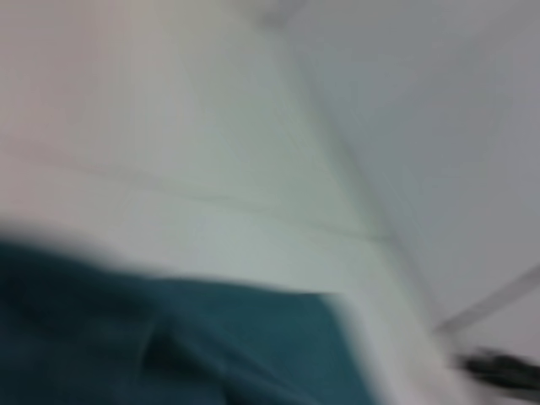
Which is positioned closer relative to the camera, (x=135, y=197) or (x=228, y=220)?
(x=135, y=197)

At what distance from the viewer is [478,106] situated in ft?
2.638

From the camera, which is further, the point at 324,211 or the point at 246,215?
the point at 324,211

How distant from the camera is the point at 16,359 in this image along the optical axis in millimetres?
241

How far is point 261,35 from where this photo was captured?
92.5 cm

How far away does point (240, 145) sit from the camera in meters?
0.598

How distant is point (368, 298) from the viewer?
61.1 cm

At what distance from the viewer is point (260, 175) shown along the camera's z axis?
58.8cm

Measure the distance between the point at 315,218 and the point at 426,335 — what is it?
0.723 feet

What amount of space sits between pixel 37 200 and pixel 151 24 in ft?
1.148

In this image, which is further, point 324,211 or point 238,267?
point 324,211

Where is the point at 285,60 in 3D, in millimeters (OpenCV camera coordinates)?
(39, -267, 947)

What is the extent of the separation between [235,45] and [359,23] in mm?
269

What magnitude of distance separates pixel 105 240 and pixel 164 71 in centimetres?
27.2

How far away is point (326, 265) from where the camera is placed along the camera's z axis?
58.0 centimetres

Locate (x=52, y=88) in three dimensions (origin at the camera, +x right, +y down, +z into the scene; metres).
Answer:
(-0.166, -0.092, 0.407)

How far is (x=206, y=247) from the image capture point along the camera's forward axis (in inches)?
17.00

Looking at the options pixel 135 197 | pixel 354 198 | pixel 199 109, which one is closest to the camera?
pixel 135 197

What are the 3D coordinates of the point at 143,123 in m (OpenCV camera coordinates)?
(-0.111, -0.075, 0.472)

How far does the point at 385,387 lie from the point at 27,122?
15.38 inches

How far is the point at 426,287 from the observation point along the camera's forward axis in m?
0.785

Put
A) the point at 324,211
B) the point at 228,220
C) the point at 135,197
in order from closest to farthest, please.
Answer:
the point at 135,197
the point at 228,220
the point at 324,211

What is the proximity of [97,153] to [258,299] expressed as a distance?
0.577ft
